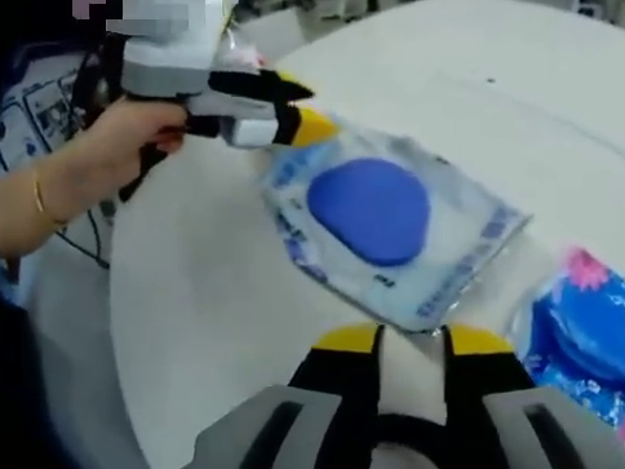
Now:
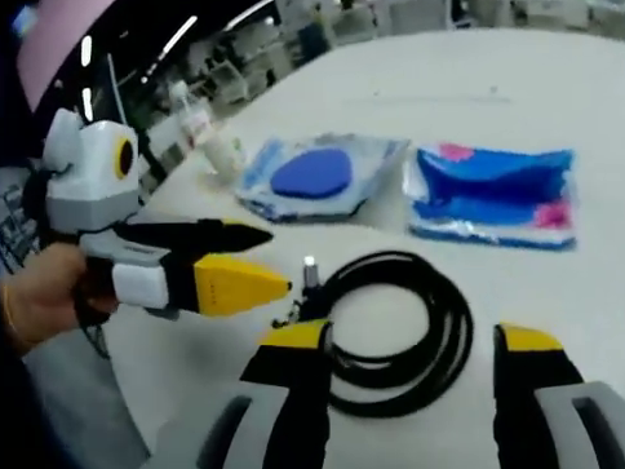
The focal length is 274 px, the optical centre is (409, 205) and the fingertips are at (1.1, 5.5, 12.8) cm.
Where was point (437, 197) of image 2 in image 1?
[536, 351]
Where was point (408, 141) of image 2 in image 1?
[527, 218]
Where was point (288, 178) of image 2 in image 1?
[335, 197]
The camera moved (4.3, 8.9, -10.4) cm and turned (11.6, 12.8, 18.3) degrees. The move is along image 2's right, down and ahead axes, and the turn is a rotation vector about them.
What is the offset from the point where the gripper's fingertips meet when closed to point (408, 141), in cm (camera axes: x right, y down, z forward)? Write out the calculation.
Match in image 1: (527, 218)
Lens distortion: small
Without the rotation = (527, 218) rotated by (-11.6, -12.8, -18.3) degrees = (469, 244)
Parallax in y = 244 - 141 = 103 px
Pixels from centre = 244 - 205 = 39 px
Depth = (focal length * move down - pixels from centre * move ahead) / parallax = (274 * 8.9 - 39 * (-10.4)) / 103 = (2438.6 - (-405.6)) / 103 = 2844.2 / 103 = 27.6 cm
Right of the camera = (x - centre x) * depth / focal length = (408 - 409) * 27.6 / 274 = -0.1 cm
Down from the camera = (y - centre y) * depth / focal length = (141 - 205) * 27.6 / 274 = -6.4 cm
Offset = (right, down, depth) - fingertips = (-0.1, -6.4, 27.6) - (1.1, 5.5, 12.8) = (-1.2, -11.9, 14.8) cm
Would the fingertips close on that exact spot? no
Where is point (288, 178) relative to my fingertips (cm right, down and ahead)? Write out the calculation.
Match in image 1: (335, 197)
Lens distortion: small
Without the rotation = (335, 197) rotated by (-11.6, -12.8, -18.3) degrees = (273, 291)
Parallax in y = 291 - 178 = 113 px
Pixels from centre = 291 - 205 = 86 px
Depth = (focal length * move down - pixels from centre * move ahead) / parallax = (274 * 8.9 - 86 * (-10.4)) / 113 = (2438.6 - (-894.4)) / 113 = 3333 / 113 = 29.5 cm
Right of the camera ≈ -14.1 cm
Down from the camera ≈ -3.0 cm
Offset = (right, down, depth) - fingertips = (-14.1, -3.0, 29.5) - (1.1, 5.5, 12.8) = (-15.2, -8.5, 16.7) cm
Would the fingertips close on that exact spot? no
